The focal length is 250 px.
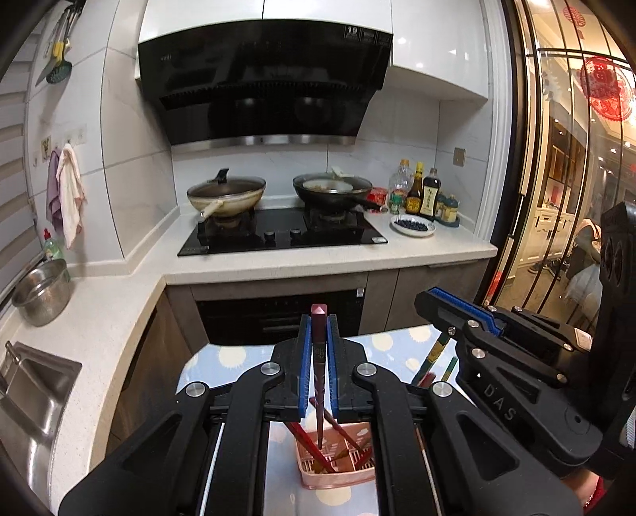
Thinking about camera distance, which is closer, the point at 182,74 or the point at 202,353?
the point at 202,353

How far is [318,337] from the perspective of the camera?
0.109 metres

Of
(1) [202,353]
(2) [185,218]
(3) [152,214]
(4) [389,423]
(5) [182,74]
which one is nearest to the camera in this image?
(4) [389,423]

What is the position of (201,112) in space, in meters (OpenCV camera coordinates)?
(-0.496, -0.614, 0.818)

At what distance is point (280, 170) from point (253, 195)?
36.0cm

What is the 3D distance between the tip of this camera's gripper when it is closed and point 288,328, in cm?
79.0

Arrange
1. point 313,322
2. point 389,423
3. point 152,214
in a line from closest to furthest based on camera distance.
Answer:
point 389,423
point 313,322
point 152,214

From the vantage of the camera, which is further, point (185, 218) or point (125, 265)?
point (185, 218)

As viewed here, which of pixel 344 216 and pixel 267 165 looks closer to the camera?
pixel 344 216

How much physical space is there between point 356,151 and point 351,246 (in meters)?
0.612

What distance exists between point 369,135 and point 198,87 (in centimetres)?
86.7

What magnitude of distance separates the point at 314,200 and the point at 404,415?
905 mm

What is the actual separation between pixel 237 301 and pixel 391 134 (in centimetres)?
111.5

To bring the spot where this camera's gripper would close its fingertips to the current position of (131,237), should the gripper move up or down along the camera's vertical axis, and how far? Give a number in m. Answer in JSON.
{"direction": "up", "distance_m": 0.106}

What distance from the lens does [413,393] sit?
0.228ft

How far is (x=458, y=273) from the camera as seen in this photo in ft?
3.021

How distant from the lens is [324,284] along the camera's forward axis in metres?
0.806

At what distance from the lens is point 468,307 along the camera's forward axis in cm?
13.1

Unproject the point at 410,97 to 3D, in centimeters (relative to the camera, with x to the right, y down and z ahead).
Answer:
(50.7, -88.7, 106.8)

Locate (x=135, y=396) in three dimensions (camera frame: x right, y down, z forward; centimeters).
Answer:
(-43.7, 33.1, 38.8)

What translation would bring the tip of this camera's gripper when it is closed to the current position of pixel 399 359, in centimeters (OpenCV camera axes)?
(18.3, 19.6, 36.9)

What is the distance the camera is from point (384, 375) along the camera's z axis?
0.075m

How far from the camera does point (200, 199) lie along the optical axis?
780 mm

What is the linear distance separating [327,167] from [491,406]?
1241mm

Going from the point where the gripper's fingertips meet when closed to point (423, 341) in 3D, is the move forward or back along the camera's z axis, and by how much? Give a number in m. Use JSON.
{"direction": "forward", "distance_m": 0.412}

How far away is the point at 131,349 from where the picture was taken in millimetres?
419

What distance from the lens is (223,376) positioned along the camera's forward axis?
43.7 centimetres
